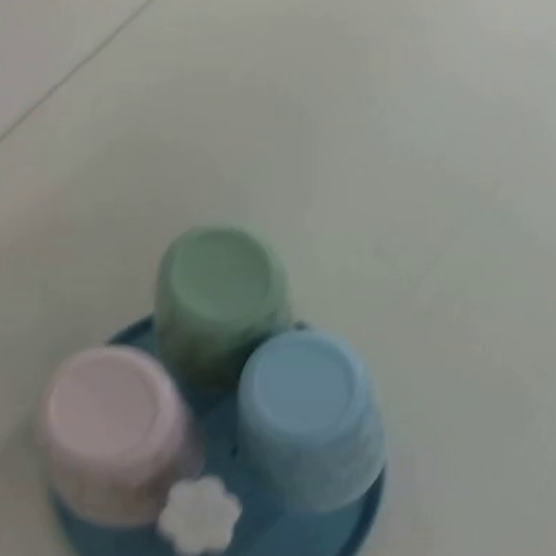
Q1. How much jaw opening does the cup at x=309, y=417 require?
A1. 6.5 cm

